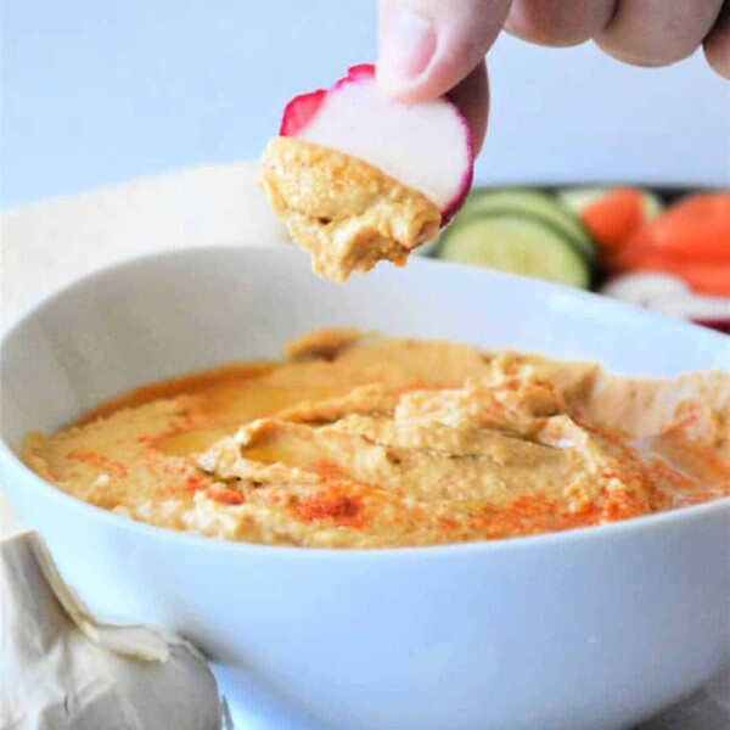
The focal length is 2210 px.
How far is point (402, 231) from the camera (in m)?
0.389
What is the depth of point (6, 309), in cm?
54.9
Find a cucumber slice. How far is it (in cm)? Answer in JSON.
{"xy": [517, 248], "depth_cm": 65.0}
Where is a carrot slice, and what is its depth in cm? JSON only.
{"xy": [613, 217], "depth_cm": 66.5}
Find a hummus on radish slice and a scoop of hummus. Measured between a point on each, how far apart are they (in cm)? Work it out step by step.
Hummus on radish slice: at (366, 174), depth ~ 39.3 cm
Scoop of hummus: at (344, 207), depth ~ 39.5 cm
Gap across the image ~ 0.7 cm
Depth gap = 39.5 - 39.3 = 0.2 cm
Distance = sqrt(gap across the image**2 + depth gap**2) = sqrt(0.7**2 + 0.2**2) = 0.7 cm
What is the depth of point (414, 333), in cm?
49.7
